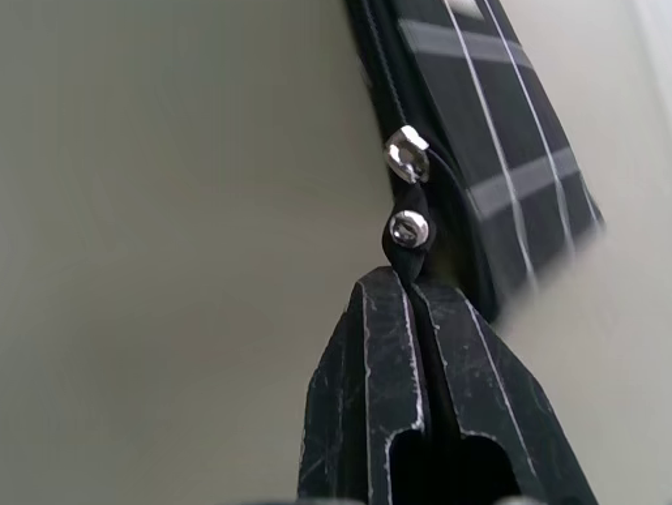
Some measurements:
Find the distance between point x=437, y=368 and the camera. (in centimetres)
around 6.5 centimetres
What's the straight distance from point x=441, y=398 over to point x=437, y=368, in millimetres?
around 4 millimetres
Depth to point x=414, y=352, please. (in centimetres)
around 6.7 centimetres
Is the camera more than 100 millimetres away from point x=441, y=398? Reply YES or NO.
NO
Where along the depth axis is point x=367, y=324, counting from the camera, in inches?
around 2.8 inches
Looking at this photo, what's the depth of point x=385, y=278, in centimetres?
around 8.6 centimetres
